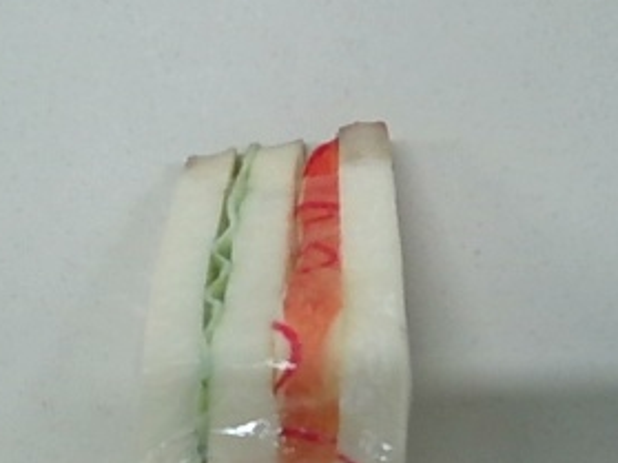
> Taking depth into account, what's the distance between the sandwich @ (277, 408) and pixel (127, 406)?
8.5 centimetres
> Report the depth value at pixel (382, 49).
20.5 centimetres
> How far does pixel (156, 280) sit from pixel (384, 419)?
5.2 centimetres
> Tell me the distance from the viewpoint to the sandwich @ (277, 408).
13.5 centimetres
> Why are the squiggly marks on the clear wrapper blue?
They aren't blue; they're red.
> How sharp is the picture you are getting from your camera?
It is rather soft and low in resolution, with fine details blurred.
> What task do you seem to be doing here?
Probably picking up or placing a wrapped sandwich
